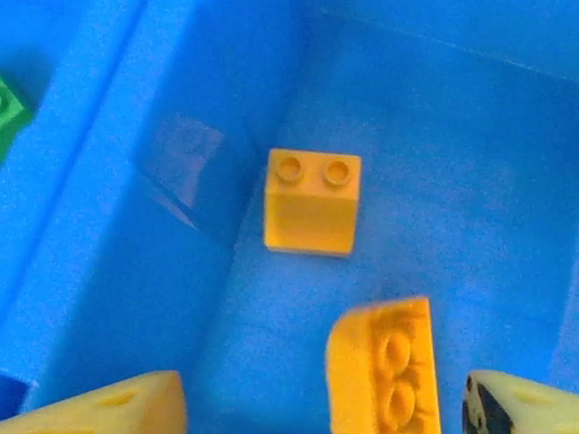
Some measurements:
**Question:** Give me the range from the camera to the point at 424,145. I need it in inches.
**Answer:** 8.0 in from the camera.

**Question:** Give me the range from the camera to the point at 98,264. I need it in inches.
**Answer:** 3.6 in from the camera.

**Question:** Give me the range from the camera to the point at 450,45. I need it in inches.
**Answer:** 8.3 in from the camera.

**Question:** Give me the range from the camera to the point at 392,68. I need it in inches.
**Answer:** 8.3 in from the camera.

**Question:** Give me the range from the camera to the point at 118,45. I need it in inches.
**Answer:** 3.8 in from the camera.

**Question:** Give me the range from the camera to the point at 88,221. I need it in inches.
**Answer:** 3.5 in from the camera.

